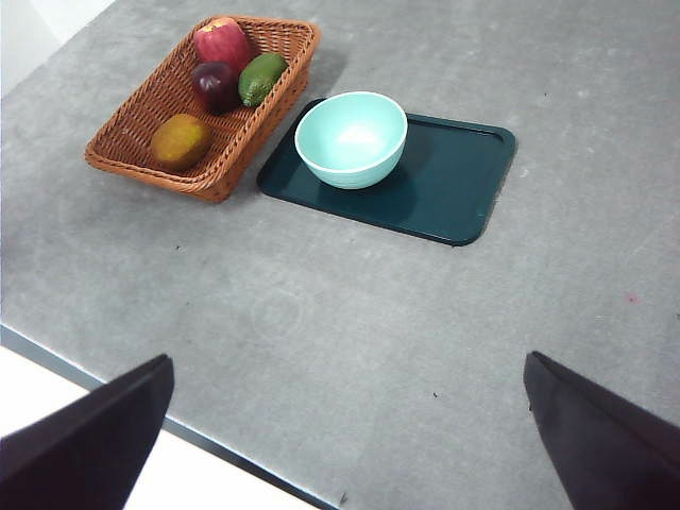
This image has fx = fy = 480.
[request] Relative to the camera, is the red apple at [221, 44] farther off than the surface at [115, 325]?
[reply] yes
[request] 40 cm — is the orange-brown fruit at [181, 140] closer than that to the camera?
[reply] no
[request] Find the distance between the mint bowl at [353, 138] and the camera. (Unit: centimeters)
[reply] roughly 54.9 cm
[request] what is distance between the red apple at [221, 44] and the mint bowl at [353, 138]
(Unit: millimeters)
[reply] roughly 229 mm
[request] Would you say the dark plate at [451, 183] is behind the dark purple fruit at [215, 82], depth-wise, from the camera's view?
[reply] no
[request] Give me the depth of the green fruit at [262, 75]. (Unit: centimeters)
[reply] roughly 58.7 cm
